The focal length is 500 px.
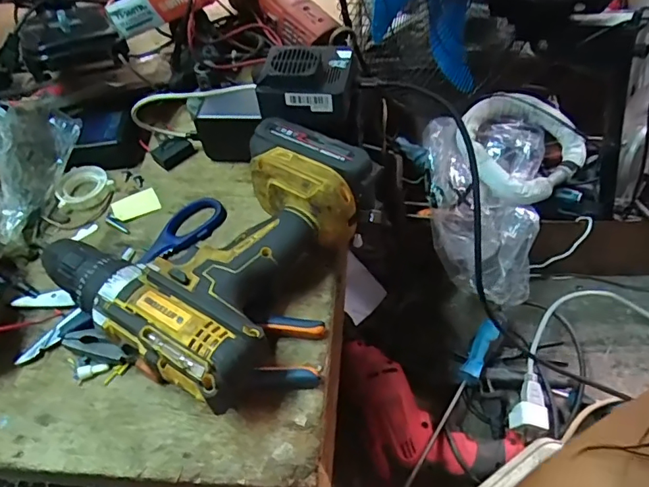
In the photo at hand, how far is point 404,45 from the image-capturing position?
607 mm

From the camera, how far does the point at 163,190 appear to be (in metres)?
0.49

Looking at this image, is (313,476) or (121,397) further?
(121,397)

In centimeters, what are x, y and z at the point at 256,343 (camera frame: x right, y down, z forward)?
(-4.3, 6.3, 31.7)

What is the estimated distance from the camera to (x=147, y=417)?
1.149 feet

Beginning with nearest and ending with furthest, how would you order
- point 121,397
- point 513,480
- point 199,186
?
1. point 121,397
2. point 199,186
3. point 513,480

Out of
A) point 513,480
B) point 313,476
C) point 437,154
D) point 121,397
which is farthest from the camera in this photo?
point 437,154

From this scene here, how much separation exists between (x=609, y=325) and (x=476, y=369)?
0.771 feet

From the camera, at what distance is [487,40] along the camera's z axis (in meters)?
0.82

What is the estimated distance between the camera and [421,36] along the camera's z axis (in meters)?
0.60

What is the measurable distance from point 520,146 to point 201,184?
466 mm

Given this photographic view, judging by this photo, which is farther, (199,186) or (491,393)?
(491,393)

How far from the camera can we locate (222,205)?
1.540ft

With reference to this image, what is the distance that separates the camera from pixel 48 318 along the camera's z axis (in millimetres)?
399

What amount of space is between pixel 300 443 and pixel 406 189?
0.47 meters

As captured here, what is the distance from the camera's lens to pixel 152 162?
0.51 m

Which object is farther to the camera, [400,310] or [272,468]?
[400,310]

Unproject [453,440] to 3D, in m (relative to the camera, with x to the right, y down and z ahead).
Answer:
(0.152, 0.233, 0.594)

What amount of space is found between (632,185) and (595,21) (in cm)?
24.0

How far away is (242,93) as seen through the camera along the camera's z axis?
0.44 m

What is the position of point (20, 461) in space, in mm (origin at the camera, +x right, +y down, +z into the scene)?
(-204, 147, 337)

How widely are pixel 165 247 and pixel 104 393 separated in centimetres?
13.2

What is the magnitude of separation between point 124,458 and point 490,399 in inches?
18.08
